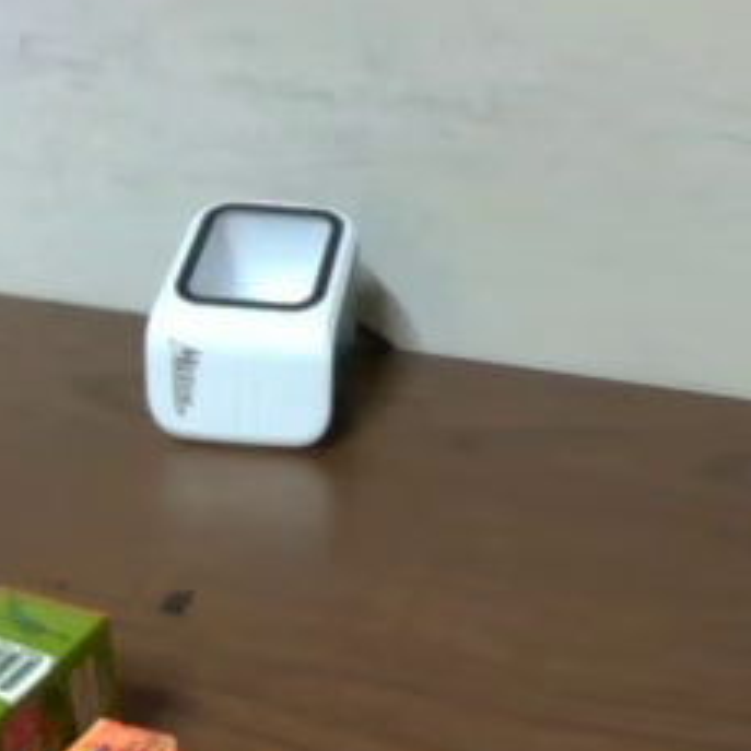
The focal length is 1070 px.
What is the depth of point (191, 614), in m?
0.395
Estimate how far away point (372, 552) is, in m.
0.439
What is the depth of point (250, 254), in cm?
52.0
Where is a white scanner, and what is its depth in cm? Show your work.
Position in the image: (250, 329)
Edges: (151, 314), (350, 331)
Size in the image = √((350 - 151)² + (331 - 314)²) = 200 px
Real size ≈ 9.1 cm
Depth = focal length × real size / size in the image = 1070 × 9.1 / 200 = 48.7 cm
